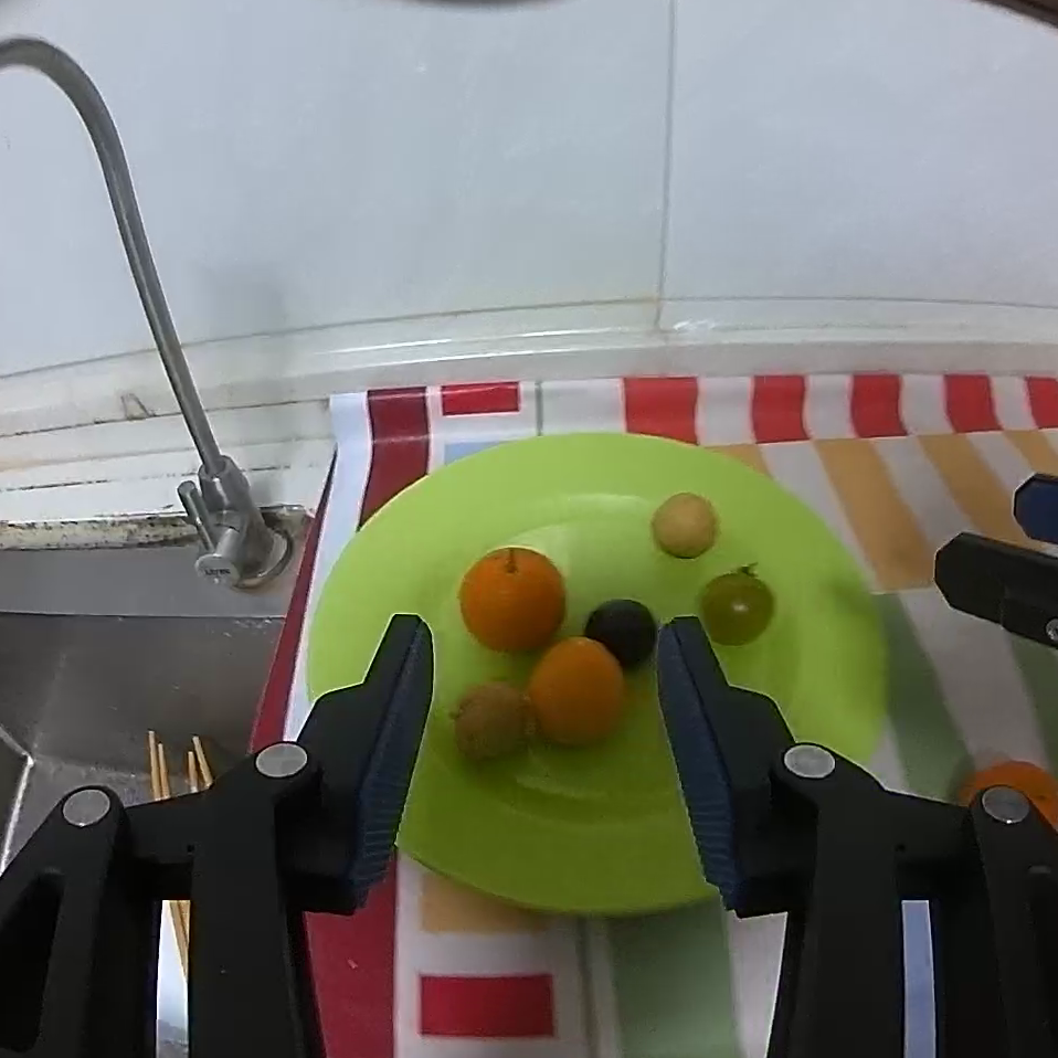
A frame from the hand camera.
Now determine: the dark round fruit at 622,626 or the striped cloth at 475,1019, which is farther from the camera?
the dark round fruit

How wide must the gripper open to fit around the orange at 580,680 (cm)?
It's about 3.2 cm across.

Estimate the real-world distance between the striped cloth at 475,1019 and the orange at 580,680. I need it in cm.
11.9 cm

